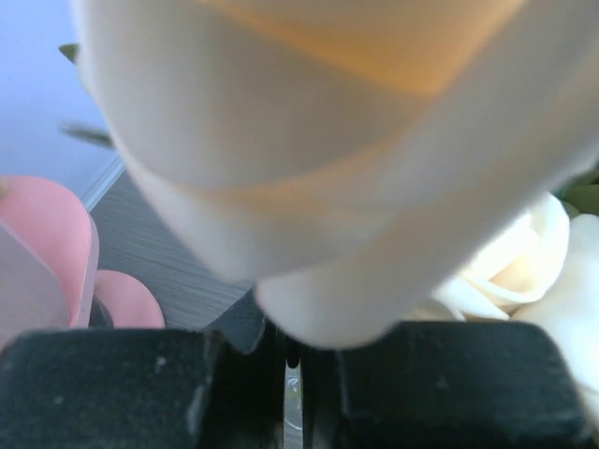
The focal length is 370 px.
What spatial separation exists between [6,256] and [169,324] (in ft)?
0.894

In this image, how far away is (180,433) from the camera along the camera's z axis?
0.096ft

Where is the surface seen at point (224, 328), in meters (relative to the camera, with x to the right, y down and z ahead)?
(-0.017, 0.023, 0.081)

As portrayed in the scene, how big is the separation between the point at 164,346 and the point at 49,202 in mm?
316

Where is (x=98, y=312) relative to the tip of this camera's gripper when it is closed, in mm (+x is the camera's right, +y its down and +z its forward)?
(-202, 70, 222)

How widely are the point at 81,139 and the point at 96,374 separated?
642mm

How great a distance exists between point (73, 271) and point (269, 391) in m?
0.243

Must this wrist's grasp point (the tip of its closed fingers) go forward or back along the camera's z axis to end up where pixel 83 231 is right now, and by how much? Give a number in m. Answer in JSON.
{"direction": "forward", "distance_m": 0.124}

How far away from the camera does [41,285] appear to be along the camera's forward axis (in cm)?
20.6

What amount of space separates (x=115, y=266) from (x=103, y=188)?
0.154 metres

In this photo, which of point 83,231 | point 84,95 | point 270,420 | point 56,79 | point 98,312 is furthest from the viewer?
point 84,95

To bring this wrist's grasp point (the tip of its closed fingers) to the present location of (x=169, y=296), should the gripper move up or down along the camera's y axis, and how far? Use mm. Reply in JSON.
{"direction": "down", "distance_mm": 69}

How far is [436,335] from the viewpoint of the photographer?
0.034m

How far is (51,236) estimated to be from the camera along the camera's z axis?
0.269 meters

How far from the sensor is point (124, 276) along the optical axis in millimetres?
437

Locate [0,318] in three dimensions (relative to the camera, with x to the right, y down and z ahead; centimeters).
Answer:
(-14.5, 4.4, 17.5)

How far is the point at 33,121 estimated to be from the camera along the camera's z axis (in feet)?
1.586

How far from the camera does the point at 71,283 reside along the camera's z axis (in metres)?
0.248

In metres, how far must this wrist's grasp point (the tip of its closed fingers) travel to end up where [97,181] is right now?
0.540

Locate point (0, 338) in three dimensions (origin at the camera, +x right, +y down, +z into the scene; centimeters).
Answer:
(-14.8, 5.5, 17.9)

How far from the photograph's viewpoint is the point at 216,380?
0.039 m

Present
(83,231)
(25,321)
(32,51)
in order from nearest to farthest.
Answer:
1. (25,321)
2. (83,231)
3. (32,51)

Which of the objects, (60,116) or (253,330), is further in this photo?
(60,116)

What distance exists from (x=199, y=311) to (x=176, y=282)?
2.02 inches

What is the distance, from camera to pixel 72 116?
540 mm

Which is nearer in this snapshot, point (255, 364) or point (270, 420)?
point (255, 364)

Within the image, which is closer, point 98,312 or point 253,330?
point 253,330
